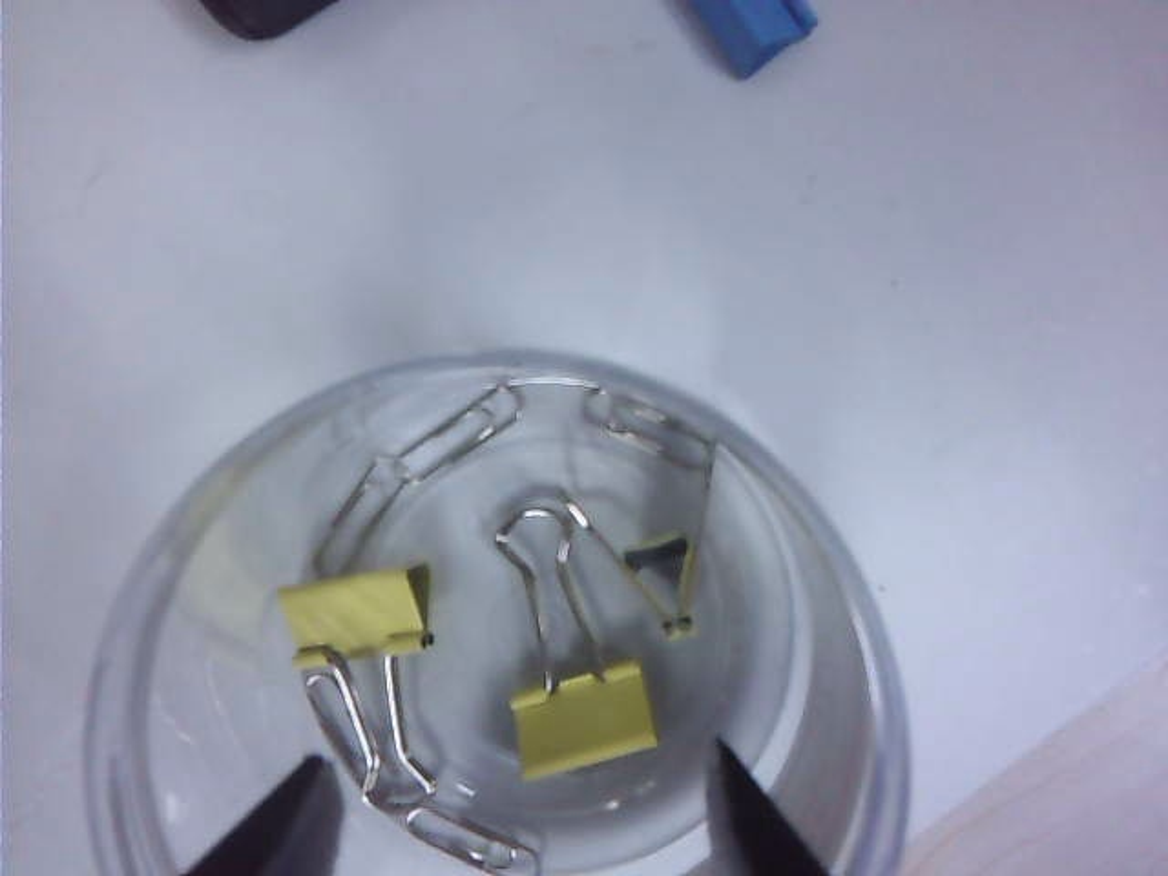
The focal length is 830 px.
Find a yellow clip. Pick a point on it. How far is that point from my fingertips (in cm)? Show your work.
Where the fingertips would meet: pixel (518, 772), depth ≈ 9.5 cm
Yellow clip: pixel (371, 612), depth ≈ 15.2 cm
Forward = object depth − fingertip depth = 15.2 − 9.5 = 5.7 cm
Right of the fingertips ≈ -3.3 cm
Down from the fingertips ≈ -0.6 cm
Distance = √(forward² + right² + down²) = √(5.7² + (-3.3)² + (-0.6)²) = 6.6 cm
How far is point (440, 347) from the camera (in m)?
0.16
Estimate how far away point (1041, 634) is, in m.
0.16
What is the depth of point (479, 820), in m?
0.16
